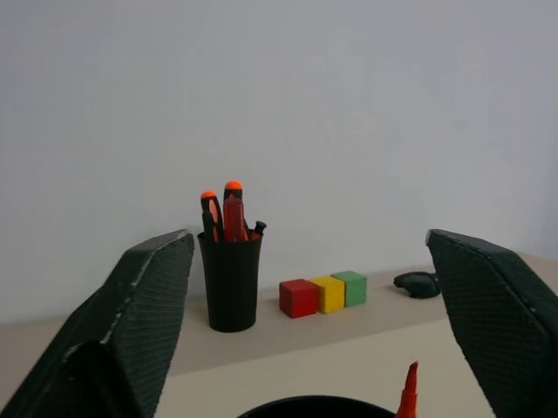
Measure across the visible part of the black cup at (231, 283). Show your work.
Actual size ≈ 6.4 cm
Endpoints: (205, 282), (256, 285)
Apparent size = √((256 − 205)² + (285 − 282)²) = 51 px
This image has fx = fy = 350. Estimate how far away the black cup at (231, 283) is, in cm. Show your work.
Distance from the camera = focal length × actual size ÷ apparent size = 350 × 6.4 ÷ 51 = 43.9 cm
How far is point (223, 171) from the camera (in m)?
0.523
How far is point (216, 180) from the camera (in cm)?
52.0
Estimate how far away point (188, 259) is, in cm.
9.9
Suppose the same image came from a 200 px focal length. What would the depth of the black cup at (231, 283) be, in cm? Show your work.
Distance from the camera = focal length × actual size ÷ apparent size = 200 × 6.4 ÷ 51 = 25.1 cm
